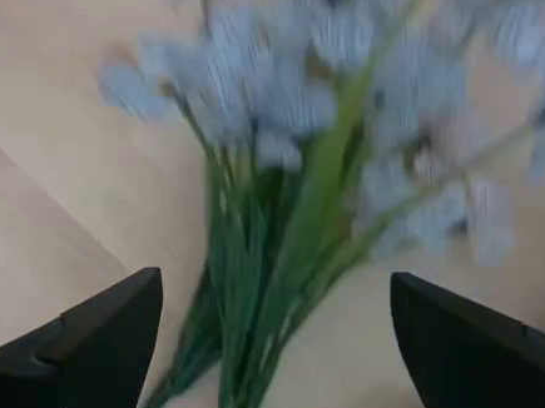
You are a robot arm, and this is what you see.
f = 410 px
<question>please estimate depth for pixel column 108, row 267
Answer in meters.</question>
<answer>about 0.191 m</answer>
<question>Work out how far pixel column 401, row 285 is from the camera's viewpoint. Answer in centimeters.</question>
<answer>about 10.2 cm</answer>
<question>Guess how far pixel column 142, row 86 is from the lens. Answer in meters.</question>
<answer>about 0.178 m</answer>
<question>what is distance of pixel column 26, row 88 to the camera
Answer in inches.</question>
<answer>about 7.0 in</answer>
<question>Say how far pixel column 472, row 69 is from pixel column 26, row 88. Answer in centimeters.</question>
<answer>about 19.7 cm</answer>
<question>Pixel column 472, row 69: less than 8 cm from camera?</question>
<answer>no</answer>
